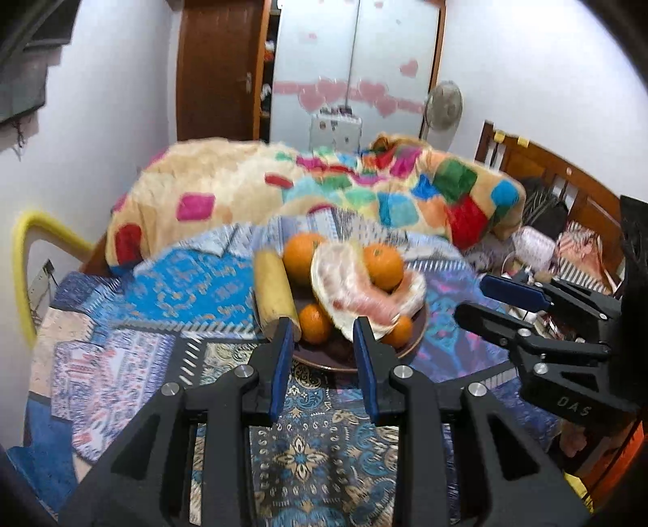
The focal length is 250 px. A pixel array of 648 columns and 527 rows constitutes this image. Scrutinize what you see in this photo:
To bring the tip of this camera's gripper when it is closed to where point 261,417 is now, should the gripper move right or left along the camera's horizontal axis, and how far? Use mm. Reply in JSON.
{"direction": "left", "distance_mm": 19}

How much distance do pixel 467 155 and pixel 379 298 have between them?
1.880 meters

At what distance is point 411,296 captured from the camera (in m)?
0.254

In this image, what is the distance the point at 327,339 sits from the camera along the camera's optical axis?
22.8cm

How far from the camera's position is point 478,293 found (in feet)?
1.053

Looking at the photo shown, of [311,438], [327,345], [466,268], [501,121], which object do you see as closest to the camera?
[311,438]

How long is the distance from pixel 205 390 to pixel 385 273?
238 millimetres

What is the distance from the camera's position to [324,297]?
0.713ft

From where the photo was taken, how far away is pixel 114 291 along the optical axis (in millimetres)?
406

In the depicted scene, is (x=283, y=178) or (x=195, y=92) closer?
(x=283, y=178)

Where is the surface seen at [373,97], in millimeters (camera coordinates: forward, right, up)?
(1745, 406, 1379)

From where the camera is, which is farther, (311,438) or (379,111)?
(379,111)

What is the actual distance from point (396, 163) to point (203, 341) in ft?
3.116

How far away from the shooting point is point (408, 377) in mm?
73

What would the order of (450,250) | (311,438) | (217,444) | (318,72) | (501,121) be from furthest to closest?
1. (318,72)
2. (501,121)
3. (450,250)
4. (311,438)
5. (217,444)

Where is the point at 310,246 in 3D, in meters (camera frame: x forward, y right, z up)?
(0.280, -0.017, 0.017)

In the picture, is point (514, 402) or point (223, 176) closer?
point (514, 402)

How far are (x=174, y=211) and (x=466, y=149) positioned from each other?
192.2 cm

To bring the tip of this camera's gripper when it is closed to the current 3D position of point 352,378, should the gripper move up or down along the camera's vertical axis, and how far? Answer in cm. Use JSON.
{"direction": "down", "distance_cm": 7.2}

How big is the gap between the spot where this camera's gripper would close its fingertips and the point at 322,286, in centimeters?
9.5

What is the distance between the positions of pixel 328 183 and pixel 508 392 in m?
0.662

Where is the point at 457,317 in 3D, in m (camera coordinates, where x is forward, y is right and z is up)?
(0.137, 0.082, -0.035)

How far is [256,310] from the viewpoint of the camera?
24.1 cm

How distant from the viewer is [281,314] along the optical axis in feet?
0.674

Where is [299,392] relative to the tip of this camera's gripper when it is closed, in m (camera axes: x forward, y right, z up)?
(0.066, -0.022, -0.080)

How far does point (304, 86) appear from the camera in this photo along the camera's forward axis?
63.95 inches

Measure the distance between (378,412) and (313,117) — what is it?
1.827m
